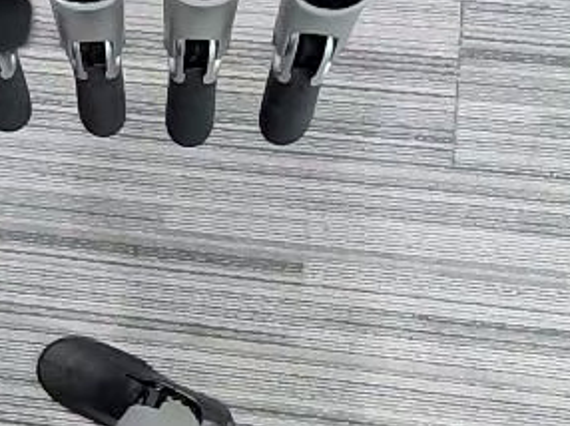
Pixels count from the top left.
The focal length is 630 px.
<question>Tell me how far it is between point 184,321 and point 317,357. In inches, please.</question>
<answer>~5.1 inches</answer>
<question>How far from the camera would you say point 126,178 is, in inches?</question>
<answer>~23.7 inches</answer>
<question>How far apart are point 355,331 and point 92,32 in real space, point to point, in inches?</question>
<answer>~19.3 inches</answer>
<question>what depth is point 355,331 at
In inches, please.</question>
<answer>~24.0 inches</answer>
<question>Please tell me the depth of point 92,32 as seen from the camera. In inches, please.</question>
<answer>~6.2 inches</answer>
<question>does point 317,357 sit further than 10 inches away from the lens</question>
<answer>Yes</answer>
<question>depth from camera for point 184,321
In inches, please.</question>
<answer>~22.8 inches</answer>
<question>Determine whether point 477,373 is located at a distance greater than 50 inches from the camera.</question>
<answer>No</answer>
